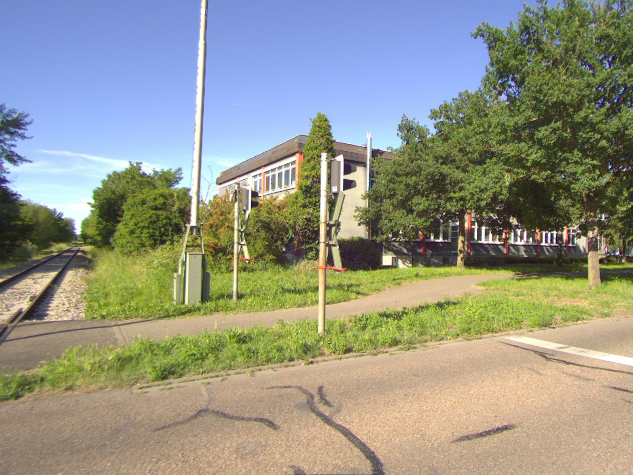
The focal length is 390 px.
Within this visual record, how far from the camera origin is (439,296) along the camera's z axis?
36.3ft

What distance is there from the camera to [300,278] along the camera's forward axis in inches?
573

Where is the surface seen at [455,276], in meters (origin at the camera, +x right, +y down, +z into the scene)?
(6.50, 1.73, 17.90)

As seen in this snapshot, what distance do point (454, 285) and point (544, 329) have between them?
22.5 feet

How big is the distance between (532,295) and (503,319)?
540 centimetres

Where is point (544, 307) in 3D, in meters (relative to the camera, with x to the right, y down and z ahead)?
(5.46, 1.60, 9.08)

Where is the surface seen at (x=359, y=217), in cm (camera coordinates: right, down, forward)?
(314, -140, 2835)

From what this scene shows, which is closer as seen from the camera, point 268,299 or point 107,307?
point 107,307

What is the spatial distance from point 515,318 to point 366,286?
565 centimetres

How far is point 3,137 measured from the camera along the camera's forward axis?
107 feet

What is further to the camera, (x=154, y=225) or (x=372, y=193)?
(x=372, y=193)

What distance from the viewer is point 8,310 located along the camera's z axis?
9.18m

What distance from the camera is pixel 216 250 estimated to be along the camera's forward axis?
1912 centimetres

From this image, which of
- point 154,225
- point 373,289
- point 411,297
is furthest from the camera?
point 154,225

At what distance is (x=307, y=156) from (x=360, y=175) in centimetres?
1064

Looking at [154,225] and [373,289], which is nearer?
[373,289]

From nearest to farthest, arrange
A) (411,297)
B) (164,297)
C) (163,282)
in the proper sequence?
(164,297), (163,282), (411,297)

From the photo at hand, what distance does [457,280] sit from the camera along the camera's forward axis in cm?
1625

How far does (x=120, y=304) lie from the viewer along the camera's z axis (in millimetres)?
8796

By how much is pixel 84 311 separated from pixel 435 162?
15.7 m

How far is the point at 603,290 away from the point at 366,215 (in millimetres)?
15899

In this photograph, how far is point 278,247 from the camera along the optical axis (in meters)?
20.3

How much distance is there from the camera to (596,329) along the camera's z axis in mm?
7249
